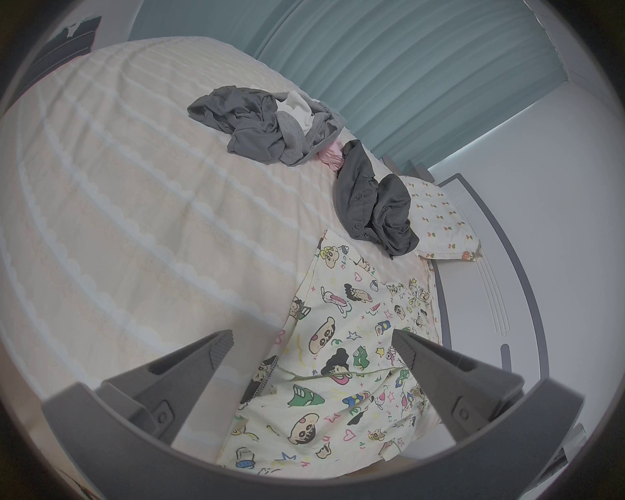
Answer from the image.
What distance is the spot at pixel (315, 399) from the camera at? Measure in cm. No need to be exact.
around 15 centimeters
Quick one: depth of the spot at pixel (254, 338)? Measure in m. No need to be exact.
around 0.18 meters
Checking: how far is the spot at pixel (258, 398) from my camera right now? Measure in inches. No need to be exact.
around 5 inches
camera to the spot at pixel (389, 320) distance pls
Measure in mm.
around 345 millimeters
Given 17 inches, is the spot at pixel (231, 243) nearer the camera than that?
yes
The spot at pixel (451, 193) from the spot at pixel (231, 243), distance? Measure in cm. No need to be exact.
around 140 centimeters
